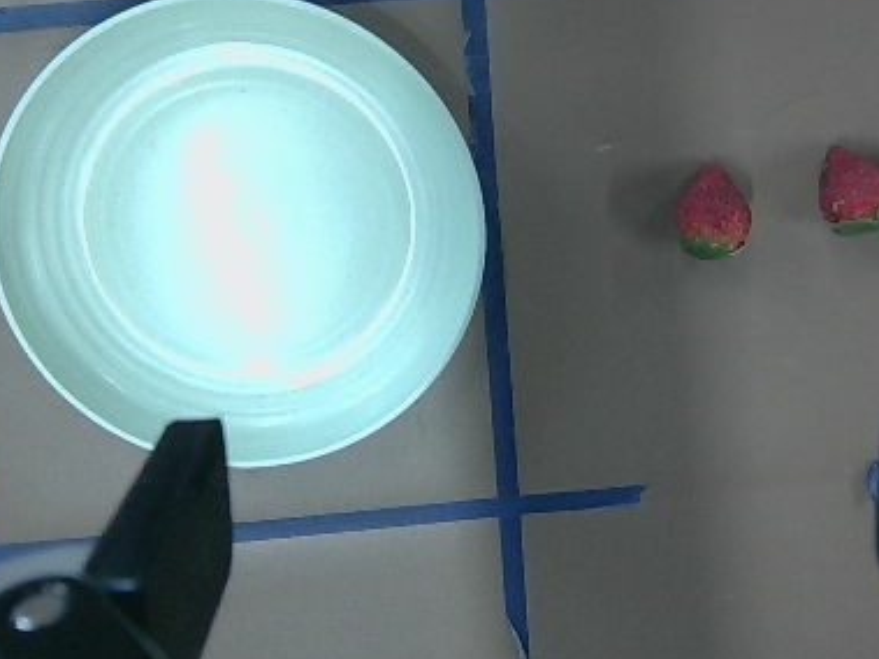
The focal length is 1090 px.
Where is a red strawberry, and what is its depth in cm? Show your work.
Position in the image: (715, 219)
Endpoints: (714, 165), (714, 258)
Span in the image = 258 - 165 = 93 px
Real span ≈ 3.9 cm
Distance from the camera = focal length × real span / span in the image = 1090 × 3.9 / 93 = 45.7 cm
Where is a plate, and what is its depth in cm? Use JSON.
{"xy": [235, 219], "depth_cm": 44.9}
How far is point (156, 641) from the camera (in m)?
0.111
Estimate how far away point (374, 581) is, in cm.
50.1
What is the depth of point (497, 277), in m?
0.466
